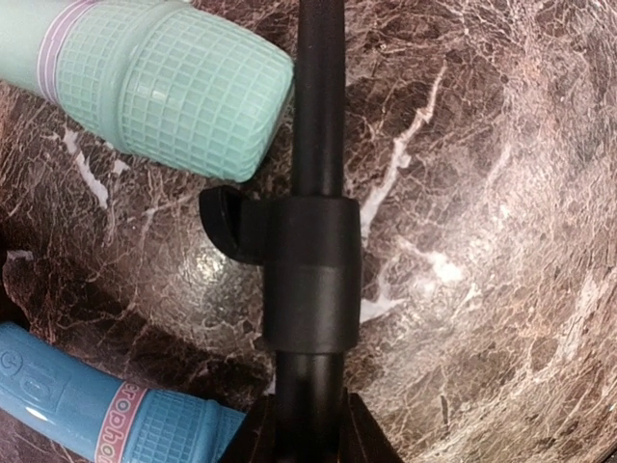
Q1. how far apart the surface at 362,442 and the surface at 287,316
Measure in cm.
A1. Approximately 3.3 cm

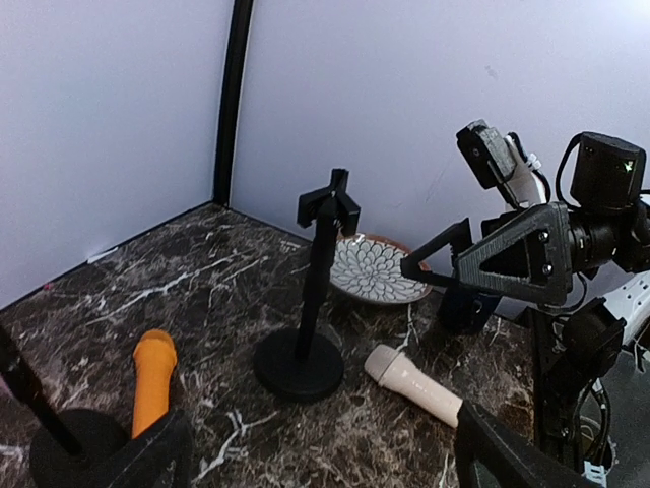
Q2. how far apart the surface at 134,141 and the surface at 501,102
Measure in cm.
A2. Approximately 63.3 cm

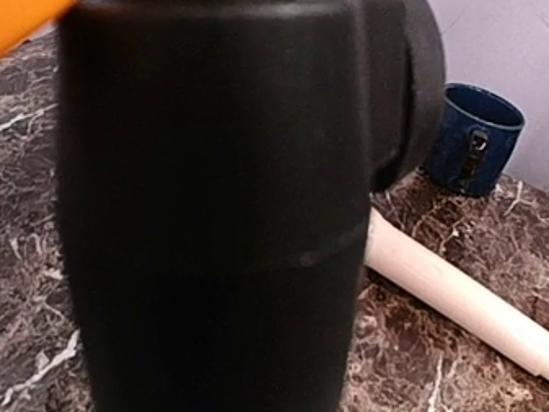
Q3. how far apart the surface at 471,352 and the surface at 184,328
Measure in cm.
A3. Approximately 37.3 cm

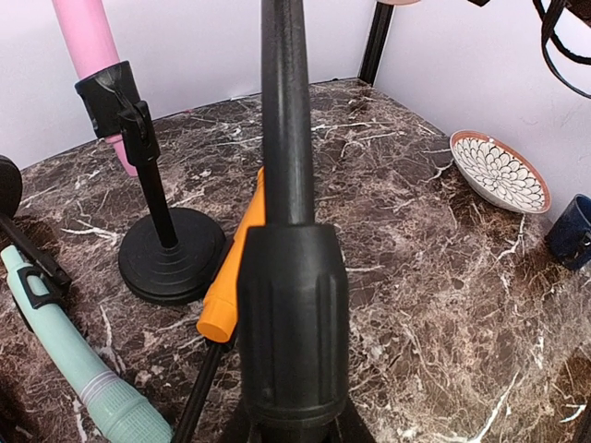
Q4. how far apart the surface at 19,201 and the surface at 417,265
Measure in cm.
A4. Approximately 48.8 cm

